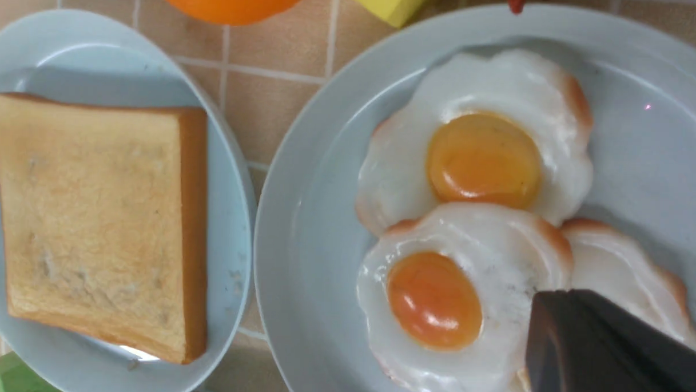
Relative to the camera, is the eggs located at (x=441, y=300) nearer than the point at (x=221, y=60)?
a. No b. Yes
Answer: b.
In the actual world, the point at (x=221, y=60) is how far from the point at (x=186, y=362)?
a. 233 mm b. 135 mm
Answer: b.
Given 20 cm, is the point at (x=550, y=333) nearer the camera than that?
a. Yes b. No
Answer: a.
